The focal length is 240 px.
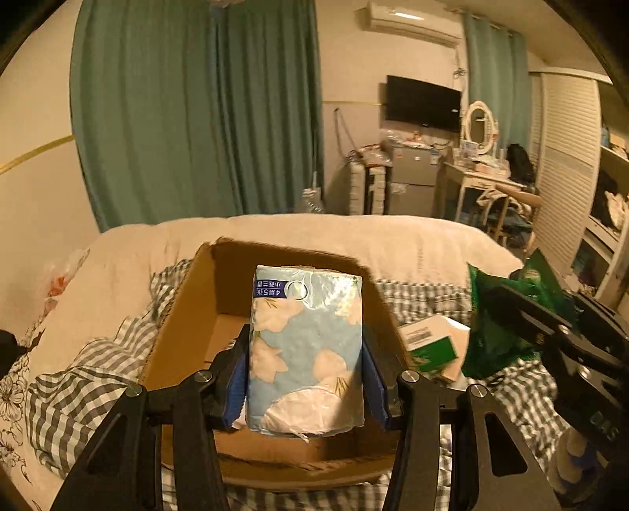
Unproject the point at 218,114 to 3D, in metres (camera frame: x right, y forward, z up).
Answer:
(-0.776, 1.749, 1.383)

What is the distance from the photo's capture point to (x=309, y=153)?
201.6 centimetres

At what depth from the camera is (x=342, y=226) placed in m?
0.596

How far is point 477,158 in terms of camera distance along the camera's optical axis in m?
1.616

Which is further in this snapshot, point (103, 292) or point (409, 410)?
point (103, 292)

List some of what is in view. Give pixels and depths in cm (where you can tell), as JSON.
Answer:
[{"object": "packet", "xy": [498, 329]}, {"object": "checked sheet", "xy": [91, 374]}, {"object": "light blue floral tissue pack", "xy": [306, 346], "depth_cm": 9.3}, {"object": "open cardboard box", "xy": [185, 315], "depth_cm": 24.0}]

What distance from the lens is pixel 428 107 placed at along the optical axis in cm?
155.2

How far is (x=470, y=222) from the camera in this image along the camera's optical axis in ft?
5.517

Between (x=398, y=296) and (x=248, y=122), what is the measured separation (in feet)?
7.105

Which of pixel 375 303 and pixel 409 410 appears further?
pixel 375 303

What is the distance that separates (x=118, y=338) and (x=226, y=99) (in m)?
2.234

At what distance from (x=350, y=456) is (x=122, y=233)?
891 mm

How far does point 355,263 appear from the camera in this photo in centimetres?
33.5

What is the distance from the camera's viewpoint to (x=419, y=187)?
1.709 metres

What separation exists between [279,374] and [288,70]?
233.6 centimetres

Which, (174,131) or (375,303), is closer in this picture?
(375,303)

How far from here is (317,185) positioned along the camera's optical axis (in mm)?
2190

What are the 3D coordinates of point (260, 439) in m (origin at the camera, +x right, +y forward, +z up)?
(-0.054, 0.236, -0.205)
